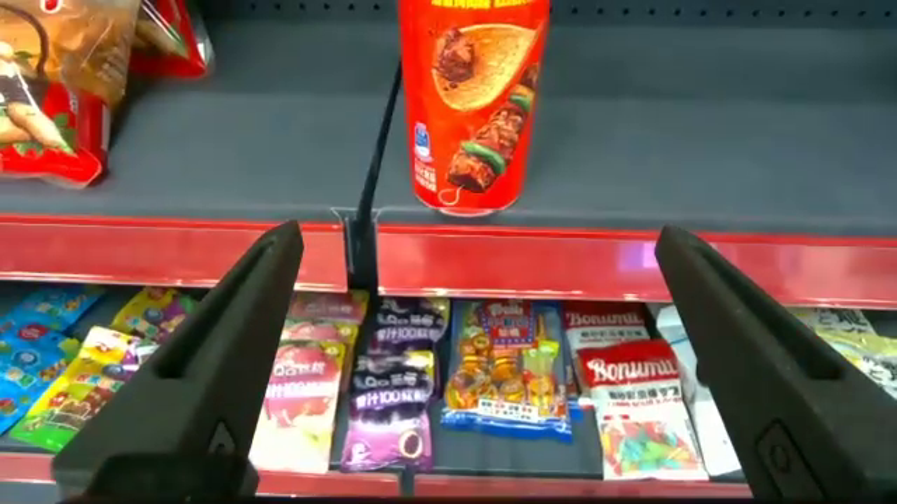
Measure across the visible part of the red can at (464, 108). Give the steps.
Actual size ≈ 6.2 cm
Edges: (405, 108), (534, 108)
Size in pixels = 534 - 405 = 129 px
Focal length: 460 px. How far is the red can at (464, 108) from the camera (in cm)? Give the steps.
Distance from the camera = focal length * actual size / size in pixels = 460 * 6.2 / 129 = 22.1 cm
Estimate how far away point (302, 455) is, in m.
0.551
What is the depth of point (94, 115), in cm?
30.0
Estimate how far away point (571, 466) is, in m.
0.551
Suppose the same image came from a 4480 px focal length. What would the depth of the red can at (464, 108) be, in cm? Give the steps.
Distance from the camera = focal length * actual size / size in pixels = 4480 * 6.2 / 129 = 215.3 cm
